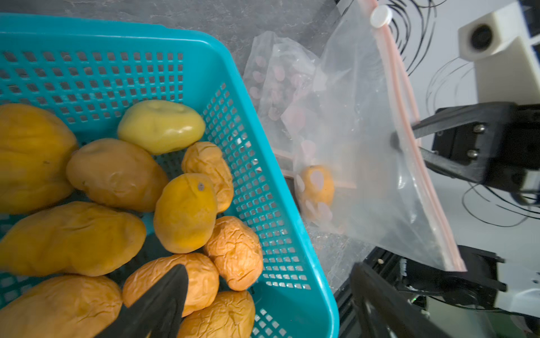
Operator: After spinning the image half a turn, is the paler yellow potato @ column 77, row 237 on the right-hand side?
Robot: yes
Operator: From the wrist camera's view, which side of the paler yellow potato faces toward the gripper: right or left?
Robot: right
